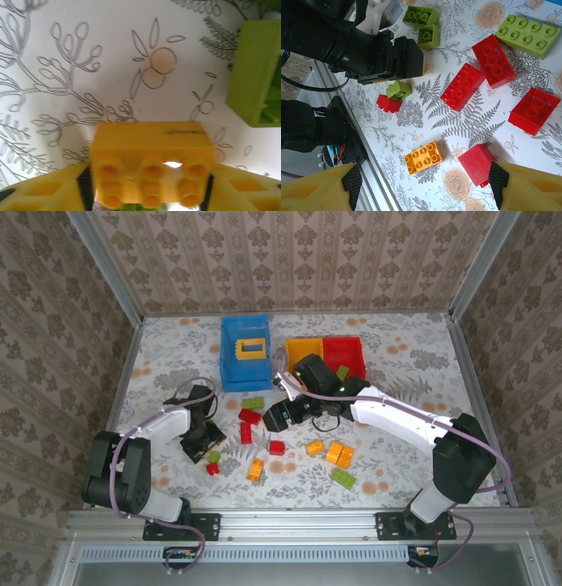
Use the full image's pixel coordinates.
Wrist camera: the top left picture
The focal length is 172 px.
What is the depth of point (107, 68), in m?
0.069
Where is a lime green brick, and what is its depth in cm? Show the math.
Pixel: (257, 75)
Opposite edges: (253, 20), (253, 126)
Size in the image = 126 - 20 = 106 px
Real size ≈ 3.4 cm
Depth = focal length · real size / size in the image = 172 · 3.4 / 106 = 5.5 cm
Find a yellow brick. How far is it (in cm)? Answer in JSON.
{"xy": [151, 159], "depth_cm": 6.6}
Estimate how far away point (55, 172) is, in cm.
7.5
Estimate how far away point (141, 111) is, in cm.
7.8
